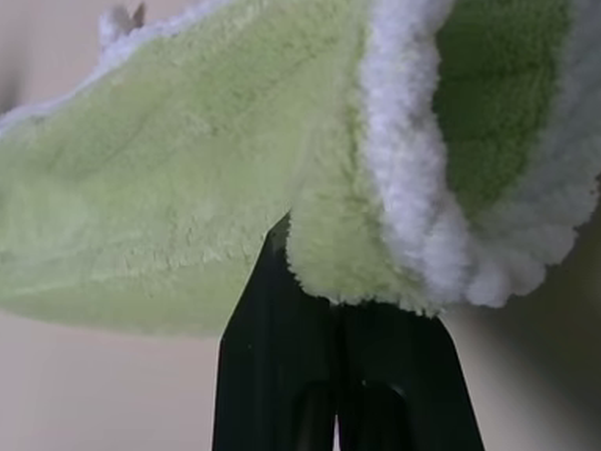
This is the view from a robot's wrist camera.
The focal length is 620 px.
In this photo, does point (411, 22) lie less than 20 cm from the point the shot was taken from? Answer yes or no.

Yes

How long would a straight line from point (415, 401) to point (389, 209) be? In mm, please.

25

